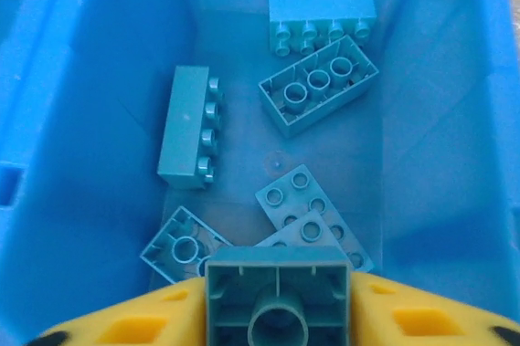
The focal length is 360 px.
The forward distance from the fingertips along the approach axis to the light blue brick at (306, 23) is 6.0 inches.
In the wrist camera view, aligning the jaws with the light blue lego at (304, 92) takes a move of 0.7 inches right and 0.7 inches up.
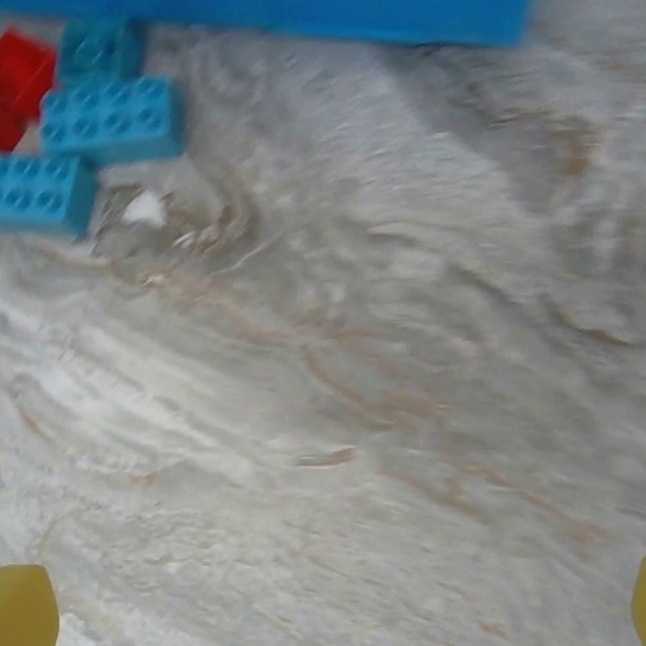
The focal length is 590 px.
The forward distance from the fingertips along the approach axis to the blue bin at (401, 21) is 8.4 inches.
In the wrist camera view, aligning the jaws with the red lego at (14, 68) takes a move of 6.3 inches left and 3.2 inches up.
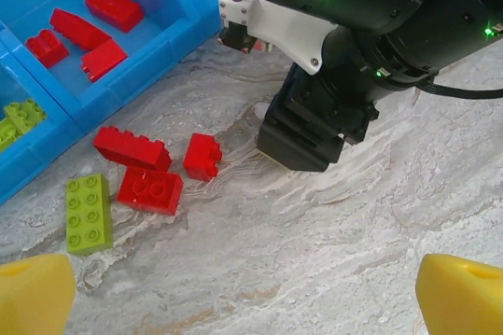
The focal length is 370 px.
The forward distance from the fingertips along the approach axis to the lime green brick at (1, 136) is 9.8 inches.
